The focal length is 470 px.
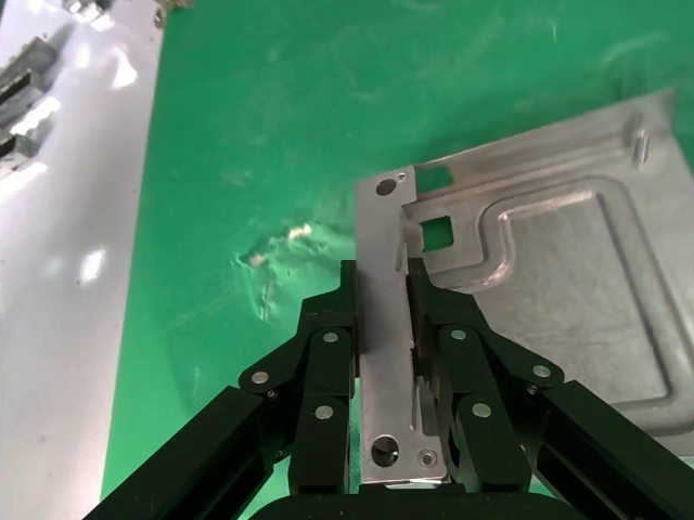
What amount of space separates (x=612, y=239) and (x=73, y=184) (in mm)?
504

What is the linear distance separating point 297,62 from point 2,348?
0.427 metres

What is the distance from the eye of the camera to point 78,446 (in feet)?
1.268

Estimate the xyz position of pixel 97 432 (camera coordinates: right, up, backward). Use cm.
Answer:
(-20.3, -14.1, -38.1)

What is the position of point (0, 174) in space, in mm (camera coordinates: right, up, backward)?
(-407, 100, -553)

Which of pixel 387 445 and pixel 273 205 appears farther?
pixel 273 205

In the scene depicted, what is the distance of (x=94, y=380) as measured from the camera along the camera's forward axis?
0.400m

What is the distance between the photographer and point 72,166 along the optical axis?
0.502 m

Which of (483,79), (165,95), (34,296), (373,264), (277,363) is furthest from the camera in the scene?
(34,296)

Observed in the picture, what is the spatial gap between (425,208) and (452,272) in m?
0.032

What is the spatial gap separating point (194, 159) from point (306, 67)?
0.276ft

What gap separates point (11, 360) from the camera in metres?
0.460

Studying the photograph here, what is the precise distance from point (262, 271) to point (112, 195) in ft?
0.977

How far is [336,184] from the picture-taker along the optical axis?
23.2cm

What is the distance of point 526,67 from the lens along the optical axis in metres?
0.210

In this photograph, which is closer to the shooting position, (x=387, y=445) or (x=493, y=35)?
(x=387, y=445)

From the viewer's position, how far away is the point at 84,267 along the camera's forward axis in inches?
17.62

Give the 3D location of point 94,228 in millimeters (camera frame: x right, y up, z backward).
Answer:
(-244, 31, -456)

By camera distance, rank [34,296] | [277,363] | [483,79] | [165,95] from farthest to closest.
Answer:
[34,296] > [165,95] > [483,79] > [277,363]

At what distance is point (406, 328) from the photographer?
5.69 inches

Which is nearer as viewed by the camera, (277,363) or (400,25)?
(277,363)

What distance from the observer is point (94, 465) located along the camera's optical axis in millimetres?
372

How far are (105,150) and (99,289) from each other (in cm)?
15.1
